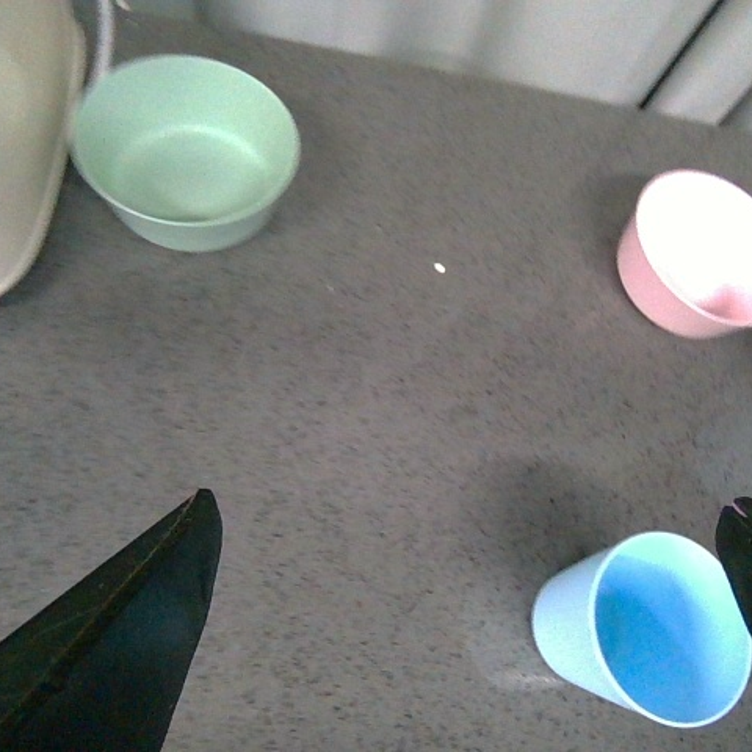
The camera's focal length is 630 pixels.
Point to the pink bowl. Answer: (x=705, y=254)
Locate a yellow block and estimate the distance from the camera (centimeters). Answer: No yellow block in this image.
